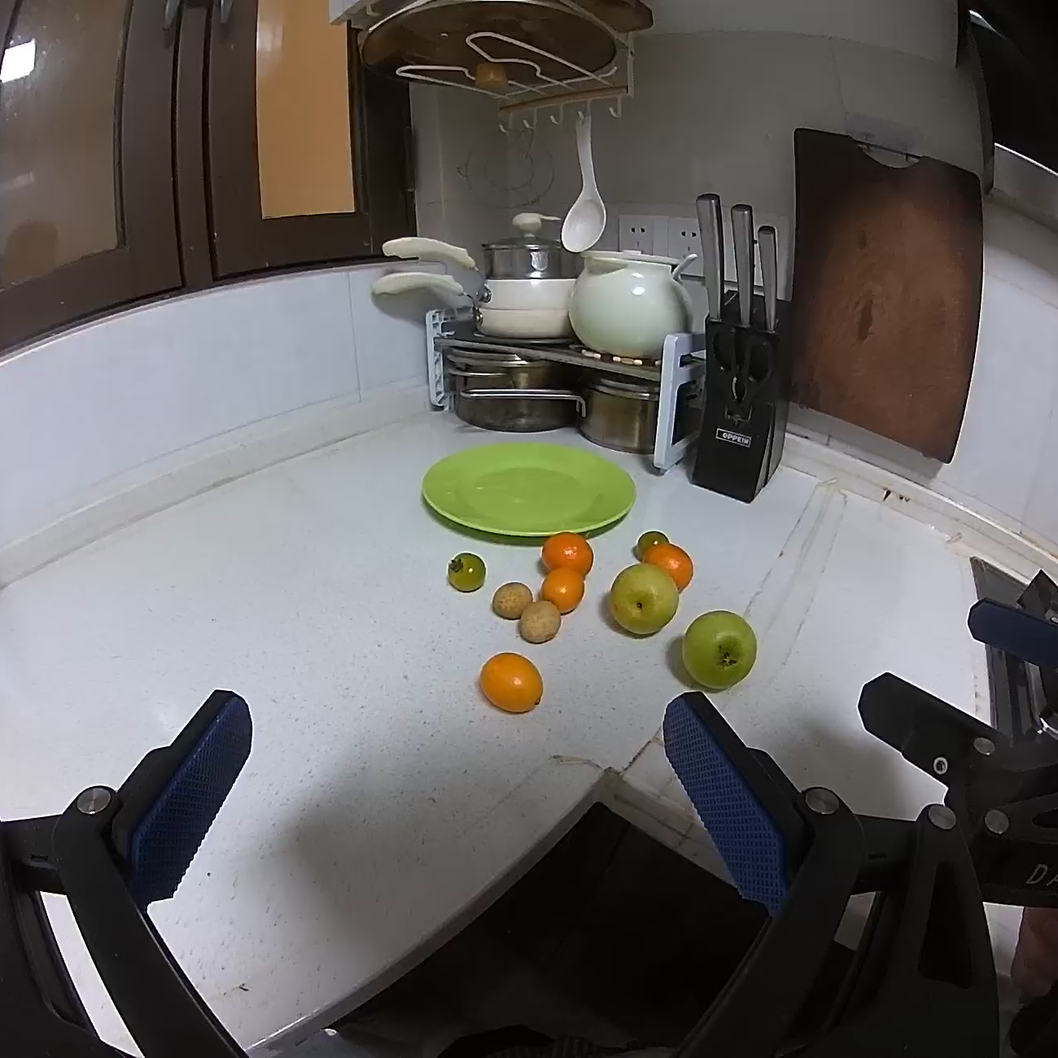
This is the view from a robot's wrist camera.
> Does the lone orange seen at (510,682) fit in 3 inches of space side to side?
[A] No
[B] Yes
[B] Yes
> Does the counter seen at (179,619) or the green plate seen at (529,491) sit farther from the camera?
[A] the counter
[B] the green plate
[B] the green plate
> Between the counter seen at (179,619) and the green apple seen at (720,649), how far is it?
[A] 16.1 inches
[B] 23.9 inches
[A] 16.1 inches
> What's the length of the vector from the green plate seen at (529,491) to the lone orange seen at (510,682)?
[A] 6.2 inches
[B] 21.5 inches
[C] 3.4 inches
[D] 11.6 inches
[D] 11.6 inches
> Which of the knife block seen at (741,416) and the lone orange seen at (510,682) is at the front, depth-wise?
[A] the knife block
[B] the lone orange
[B] the lone orange
